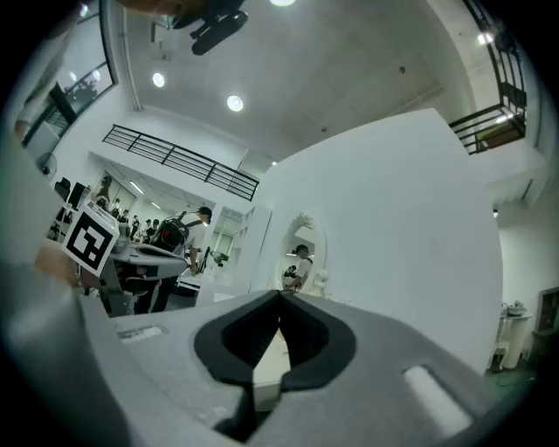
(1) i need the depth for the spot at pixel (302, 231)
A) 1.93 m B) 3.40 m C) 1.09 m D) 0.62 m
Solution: C) 1.09 m
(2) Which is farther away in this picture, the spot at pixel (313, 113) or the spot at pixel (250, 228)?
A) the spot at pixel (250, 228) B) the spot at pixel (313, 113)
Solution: B) the spot at pixel (313, 113)
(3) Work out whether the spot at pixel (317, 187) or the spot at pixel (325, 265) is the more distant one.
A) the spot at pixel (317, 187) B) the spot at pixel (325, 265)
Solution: A) the spot at pixel (317, 187)
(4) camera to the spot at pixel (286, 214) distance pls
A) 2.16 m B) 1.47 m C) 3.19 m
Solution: B) 1.47 m
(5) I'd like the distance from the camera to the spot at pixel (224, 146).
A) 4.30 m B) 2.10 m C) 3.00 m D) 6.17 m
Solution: A) 4.30 m
